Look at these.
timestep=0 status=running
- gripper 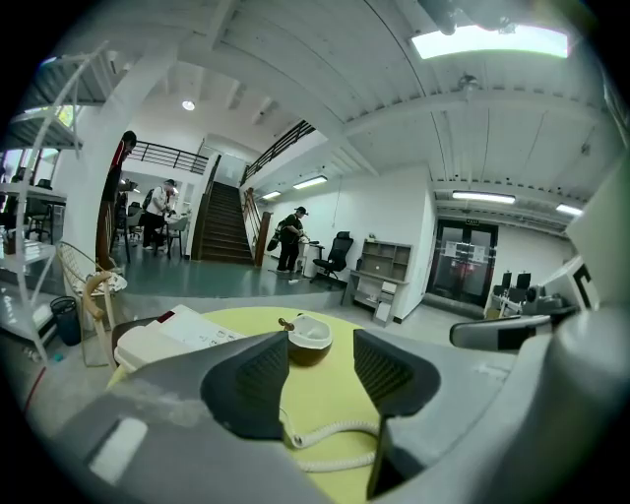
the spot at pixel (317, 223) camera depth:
3.5 metres
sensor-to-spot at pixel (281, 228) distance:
3.0 metres
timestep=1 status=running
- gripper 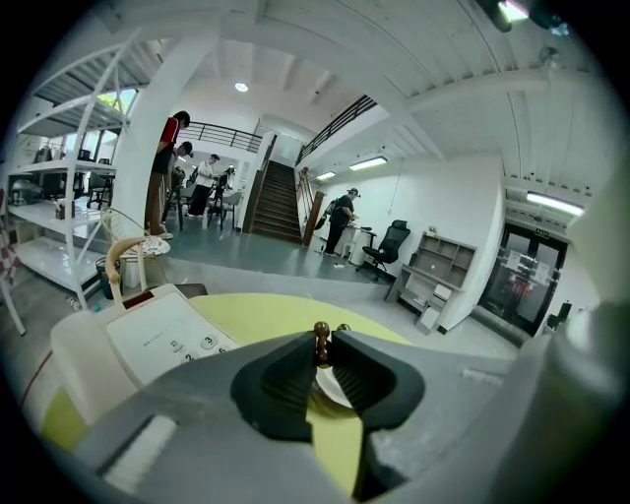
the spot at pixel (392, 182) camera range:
2.7 metres
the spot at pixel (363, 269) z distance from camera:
2.7 metres
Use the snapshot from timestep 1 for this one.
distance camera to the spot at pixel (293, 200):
4.2 metres
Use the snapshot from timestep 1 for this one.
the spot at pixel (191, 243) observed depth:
1.5 metres
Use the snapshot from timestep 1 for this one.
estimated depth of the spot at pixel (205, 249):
1.5 metres
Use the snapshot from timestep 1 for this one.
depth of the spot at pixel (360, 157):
3.1 metres
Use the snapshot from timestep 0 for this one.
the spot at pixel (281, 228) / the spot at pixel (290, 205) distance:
1.6 metres
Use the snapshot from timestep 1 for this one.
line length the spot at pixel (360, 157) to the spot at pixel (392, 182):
1.0 metres
